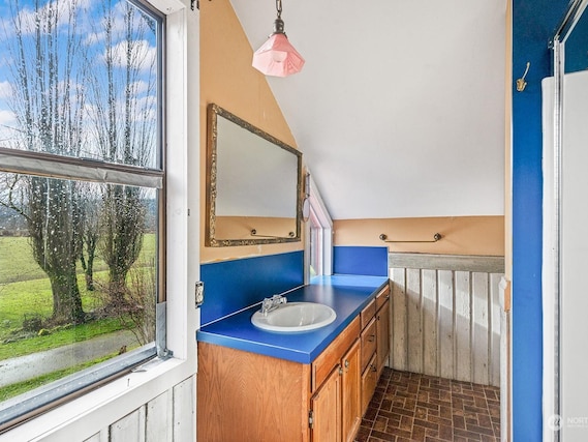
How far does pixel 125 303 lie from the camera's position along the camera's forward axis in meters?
1.26

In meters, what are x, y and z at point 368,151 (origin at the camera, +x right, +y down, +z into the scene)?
(0.58, -0.54, 2.37)

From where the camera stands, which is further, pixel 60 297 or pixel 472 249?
pixel 472 249

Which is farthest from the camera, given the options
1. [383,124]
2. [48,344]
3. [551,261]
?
[383,124]

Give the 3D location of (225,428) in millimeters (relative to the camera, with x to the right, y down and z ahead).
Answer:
(-300, 912, 1360)

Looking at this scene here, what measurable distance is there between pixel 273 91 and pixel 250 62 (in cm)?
28

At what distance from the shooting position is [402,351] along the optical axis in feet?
9.41

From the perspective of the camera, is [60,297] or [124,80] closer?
[60,297]

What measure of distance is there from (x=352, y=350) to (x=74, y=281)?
55.6 inches

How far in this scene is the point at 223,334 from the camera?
138 centimetres

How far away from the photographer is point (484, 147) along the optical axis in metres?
2.15

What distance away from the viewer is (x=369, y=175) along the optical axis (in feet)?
8.47

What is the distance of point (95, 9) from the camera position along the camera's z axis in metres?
1.13

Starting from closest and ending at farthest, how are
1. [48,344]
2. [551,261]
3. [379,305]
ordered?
[48,344] < [551,261] < [379,305]

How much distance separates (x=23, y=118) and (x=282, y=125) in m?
1.54

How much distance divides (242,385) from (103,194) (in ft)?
3.15

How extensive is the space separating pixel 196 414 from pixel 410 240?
225 cm

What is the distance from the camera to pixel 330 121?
221 centimetres

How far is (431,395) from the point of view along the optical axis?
7.96 ft

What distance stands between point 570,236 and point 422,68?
118 cm

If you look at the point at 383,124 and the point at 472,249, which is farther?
the point at 472,249

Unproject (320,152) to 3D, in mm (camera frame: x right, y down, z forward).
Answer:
(219, -552, 2480)

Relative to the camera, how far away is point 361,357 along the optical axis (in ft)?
6.46
